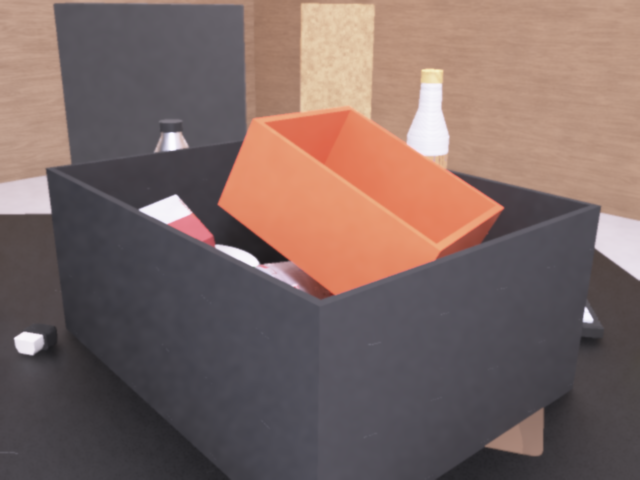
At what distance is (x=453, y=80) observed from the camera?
3.567 metres

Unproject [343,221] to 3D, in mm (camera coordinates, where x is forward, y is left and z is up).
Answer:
(463, -16, 13)

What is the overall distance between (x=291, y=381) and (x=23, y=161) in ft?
11.894

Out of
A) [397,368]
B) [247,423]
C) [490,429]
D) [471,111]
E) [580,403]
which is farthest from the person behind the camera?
[471,111]

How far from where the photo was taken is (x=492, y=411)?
1.688 ft

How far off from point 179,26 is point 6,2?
2.096 metres

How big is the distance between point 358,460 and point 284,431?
50 millimetres

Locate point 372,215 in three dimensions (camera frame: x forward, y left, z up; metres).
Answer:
(0.451, -0.035, 0.016)

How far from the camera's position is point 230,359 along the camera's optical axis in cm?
44.5

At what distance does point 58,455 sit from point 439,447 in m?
0.282

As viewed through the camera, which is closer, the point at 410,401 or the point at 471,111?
the point at 410,401

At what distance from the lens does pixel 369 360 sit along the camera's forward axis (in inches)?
15.69

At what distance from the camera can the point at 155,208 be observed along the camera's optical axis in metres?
0.653

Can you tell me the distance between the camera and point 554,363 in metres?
0.563

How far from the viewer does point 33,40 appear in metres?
3.508

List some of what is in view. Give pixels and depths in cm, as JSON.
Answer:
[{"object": "plug", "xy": [36, 338], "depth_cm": 64.2}]

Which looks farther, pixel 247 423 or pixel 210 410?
pixel 210 410

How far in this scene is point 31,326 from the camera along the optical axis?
66.1cm
